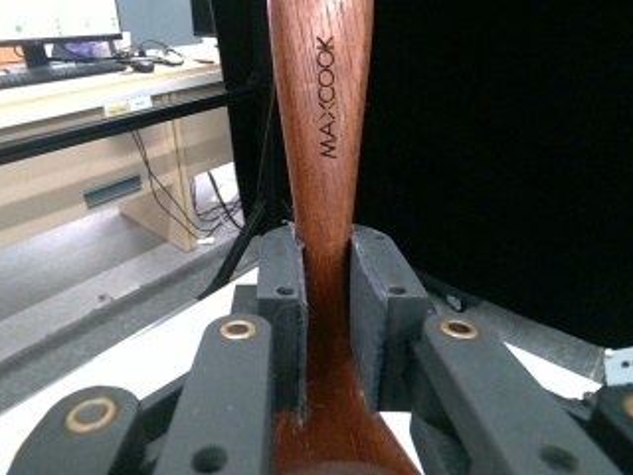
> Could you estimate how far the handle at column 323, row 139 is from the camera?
9.2 centimetres from the camera.
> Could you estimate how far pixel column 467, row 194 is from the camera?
100.1 centimetres from the camera.
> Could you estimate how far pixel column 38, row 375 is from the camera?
119.3 centimetres from the camera.
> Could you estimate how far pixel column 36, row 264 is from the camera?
164.9 centimetres from the camera.
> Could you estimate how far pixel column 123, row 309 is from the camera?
144.7 centimetres from the camera.
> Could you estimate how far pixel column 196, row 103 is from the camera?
120.8 centimetres from the camera.
